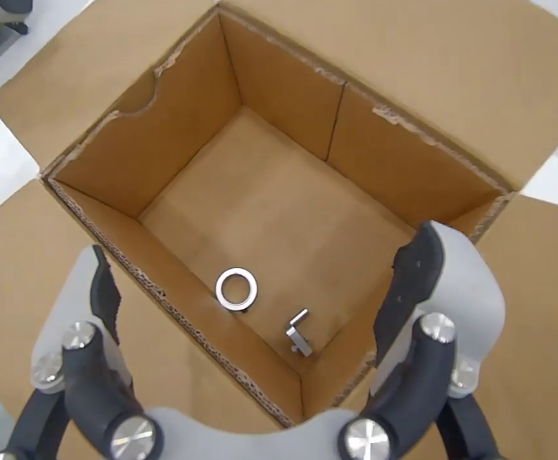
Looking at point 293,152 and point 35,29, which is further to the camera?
point 35,29

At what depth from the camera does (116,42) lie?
276mm

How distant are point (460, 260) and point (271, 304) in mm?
298

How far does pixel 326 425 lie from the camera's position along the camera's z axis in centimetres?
6.1

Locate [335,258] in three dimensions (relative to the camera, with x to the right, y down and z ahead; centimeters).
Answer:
(6.5, 3.5, 37.5)

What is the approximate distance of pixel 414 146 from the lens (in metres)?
0.254

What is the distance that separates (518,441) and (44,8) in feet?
6.989

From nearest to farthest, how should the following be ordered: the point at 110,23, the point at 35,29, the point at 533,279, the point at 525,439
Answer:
the point at 525,439 < the point at 533,279 < the point at 110,23 < the point at 35,29

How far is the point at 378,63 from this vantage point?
242 mm

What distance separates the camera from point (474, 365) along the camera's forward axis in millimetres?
78

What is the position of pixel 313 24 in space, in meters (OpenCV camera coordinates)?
(0.028, -0.173, 0.255)

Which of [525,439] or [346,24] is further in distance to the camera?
[346,24]

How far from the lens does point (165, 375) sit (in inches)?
7.91

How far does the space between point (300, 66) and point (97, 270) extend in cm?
25.0

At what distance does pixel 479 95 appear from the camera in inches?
8.77

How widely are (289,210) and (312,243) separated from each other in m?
0.051

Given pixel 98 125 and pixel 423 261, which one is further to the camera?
pixel 98 125

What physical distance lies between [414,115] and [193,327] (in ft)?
0.755

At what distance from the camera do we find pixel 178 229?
391 millimetres

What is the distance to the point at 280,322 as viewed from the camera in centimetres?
36.2

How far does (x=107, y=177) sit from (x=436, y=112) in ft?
1.012

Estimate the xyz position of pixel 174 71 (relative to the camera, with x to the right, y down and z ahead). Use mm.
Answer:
(-103, -154, 289)

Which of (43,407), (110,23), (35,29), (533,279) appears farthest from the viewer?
(35,29)
